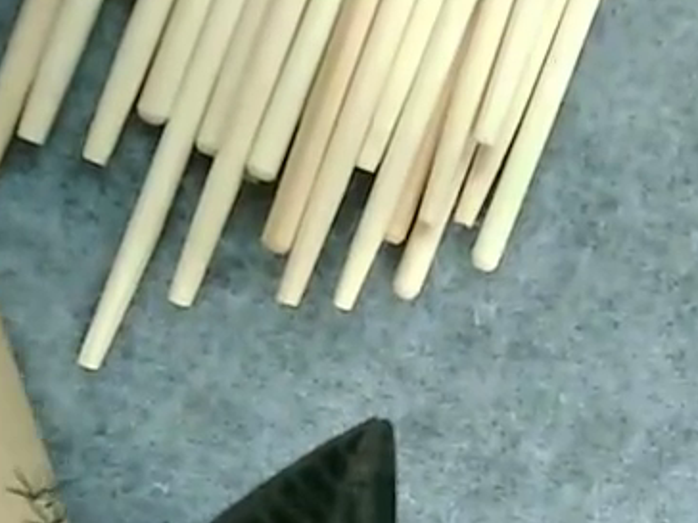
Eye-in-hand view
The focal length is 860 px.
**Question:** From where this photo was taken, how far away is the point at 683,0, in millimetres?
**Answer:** 164

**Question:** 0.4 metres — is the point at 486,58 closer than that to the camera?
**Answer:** yes

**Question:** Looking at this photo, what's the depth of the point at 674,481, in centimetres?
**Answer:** 17.3

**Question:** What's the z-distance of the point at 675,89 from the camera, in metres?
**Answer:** 0.166

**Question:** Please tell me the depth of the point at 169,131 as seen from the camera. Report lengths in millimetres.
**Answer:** 161

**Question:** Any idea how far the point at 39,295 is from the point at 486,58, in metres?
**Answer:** 0.093

